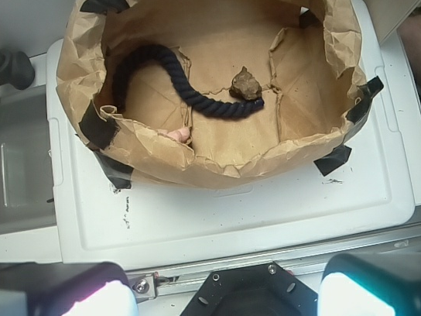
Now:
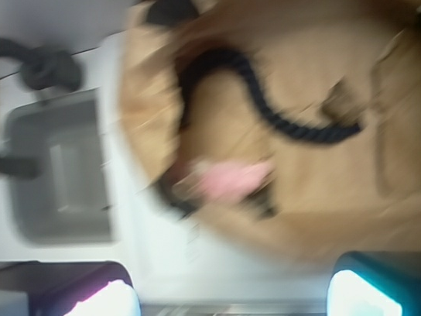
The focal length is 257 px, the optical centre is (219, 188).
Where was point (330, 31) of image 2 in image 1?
[235, 33]
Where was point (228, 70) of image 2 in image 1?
[158, 62]
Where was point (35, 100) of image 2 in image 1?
out of view
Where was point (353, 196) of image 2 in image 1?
[262, 156]
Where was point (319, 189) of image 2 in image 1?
[235, 152]
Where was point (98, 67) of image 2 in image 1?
[48, 66]
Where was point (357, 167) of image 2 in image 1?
[263, 133]
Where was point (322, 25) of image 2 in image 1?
[228, 29]
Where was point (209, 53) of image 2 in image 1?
[142, 50]
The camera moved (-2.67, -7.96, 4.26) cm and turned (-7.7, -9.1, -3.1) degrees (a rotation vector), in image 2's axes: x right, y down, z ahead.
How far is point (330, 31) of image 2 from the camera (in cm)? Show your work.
In image 1: (235, 33)
Lens distortion: too large to triangulate
Depth ~ 22.9 cm
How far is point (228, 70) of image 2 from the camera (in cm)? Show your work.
In image 1: (158, 62)
Lens distortion: small
With the camera's turn undone = (158, 62) rotated by (7.7, 9.1, 3.1) degrees = (205, 17)
Shift in y = 17 - 70 = -53 px
Pixels from centre = 17 - 188 = -171 px
Depth = (focal length * move down - pixels from centre * move ahead) / shift = (257 * (-7.96) - (-171) * 4.26) / (-53) = (-2045.72 - (-728.46)) / (-53) = -1317.26 / (-53) = 24.9 cm
